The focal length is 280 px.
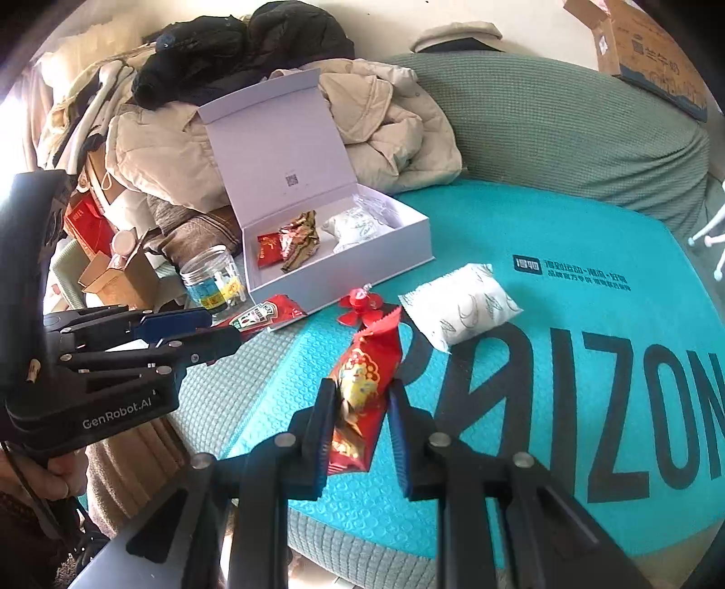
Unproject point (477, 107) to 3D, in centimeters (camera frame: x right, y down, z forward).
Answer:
(25.6, -44.8, 44.2)

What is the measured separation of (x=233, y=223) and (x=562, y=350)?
1.815 ft

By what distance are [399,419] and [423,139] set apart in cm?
58.8

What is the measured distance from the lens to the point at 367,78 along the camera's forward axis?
1.465 feet

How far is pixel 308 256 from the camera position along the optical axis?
409 millimetres

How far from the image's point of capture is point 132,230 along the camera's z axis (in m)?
0.444

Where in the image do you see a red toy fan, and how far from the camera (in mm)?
(358, 308), 292 mm

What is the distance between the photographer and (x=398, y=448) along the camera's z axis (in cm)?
8.0

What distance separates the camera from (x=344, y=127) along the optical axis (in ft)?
1.524

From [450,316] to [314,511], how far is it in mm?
191

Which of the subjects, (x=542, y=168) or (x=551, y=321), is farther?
(x=542, y=168)

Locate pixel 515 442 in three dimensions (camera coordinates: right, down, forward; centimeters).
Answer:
(12.1, 9.9, 17.5)

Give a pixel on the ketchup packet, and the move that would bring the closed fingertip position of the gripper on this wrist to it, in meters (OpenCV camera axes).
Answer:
(268, 313), offset (-0.061, -0.037, 0.047)

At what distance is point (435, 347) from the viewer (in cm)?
24.4

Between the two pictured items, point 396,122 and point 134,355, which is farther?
point 396,122

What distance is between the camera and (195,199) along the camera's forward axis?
0.394 m

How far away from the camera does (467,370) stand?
0.762ft

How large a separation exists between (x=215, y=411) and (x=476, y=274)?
29.2 cm

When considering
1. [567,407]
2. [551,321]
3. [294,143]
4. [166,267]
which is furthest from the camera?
[166,267]

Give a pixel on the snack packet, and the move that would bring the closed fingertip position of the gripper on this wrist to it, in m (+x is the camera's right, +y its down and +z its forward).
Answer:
(367, 363), offset (0.002, -0.016, -0.016)
